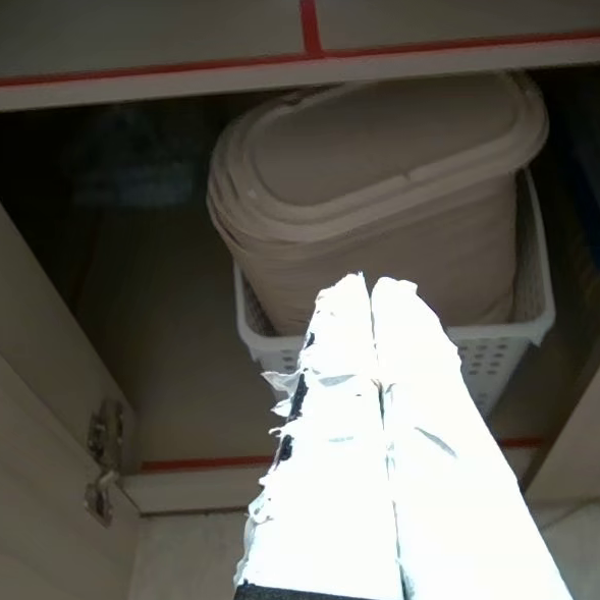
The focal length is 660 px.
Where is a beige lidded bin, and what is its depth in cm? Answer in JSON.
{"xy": [374, 181], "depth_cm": 45.3}
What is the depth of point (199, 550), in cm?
72.8
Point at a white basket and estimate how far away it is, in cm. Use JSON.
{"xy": [506, 349], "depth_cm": 55.3}
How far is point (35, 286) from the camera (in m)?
0.497
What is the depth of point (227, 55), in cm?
38.1
